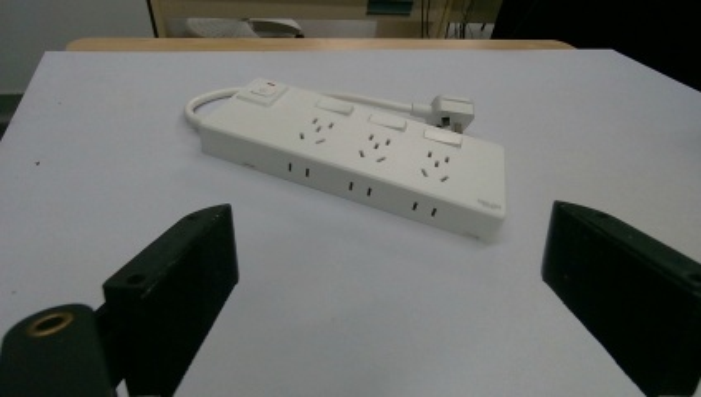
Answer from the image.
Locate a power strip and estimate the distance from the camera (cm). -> (356, 161), 24.0 centimetres
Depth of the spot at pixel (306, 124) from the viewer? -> 26.3 centimetres
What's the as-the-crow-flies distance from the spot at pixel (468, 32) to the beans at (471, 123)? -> not in view
